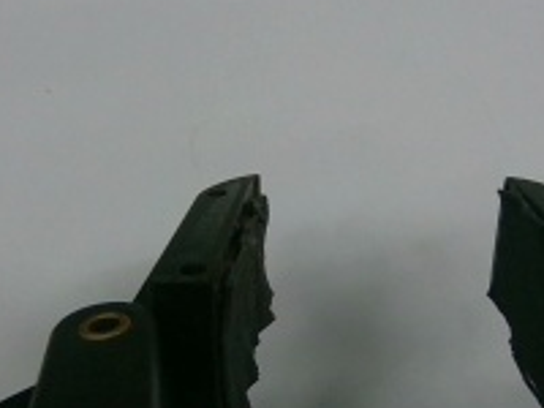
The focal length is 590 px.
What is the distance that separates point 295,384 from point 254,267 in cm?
4.5

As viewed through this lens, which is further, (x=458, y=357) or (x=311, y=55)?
(x=311, y=55)

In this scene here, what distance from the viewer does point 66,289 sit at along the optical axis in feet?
0.483

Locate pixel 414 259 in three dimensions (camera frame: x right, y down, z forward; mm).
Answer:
(36, 14, 146)

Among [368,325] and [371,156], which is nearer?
[368,325]

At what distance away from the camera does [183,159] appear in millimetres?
168

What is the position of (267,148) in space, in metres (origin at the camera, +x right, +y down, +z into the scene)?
(-0.001, -0.016, 0.169)

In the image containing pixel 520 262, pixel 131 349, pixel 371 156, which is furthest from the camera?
pixel 371 156

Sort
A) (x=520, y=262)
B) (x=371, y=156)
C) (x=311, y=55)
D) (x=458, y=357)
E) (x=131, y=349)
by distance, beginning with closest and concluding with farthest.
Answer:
1. (x=131, y=349)
2. (x=520, y=262)
3. (x=458, y=357)
4. (x=371, y=156)
5. (x=311, y=55)

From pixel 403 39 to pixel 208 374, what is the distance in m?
0.147

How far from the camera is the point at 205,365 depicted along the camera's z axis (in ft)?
0.251

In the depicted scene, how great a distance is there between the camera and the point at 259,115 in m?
0.176

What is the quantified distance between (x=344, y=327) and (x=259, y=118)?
0.069 metres

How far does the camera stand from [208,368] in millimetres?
77

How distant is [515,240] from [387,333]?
0.051 m

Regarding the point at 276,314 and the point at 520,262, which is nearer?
the point at 520,262

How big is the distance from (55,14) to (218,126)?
0.077m

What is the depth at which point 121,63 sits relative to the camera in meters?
0.191

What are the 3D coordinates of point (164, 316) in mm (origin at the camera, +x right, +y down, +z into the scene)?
(-13, 14, 76)

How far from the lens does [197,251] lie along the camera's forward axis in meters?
0.082

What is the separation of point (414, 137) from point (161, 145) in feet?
0.237

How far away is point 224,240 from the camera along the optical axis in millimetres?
85

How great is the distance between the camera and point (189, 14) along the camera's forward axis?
0.203 m
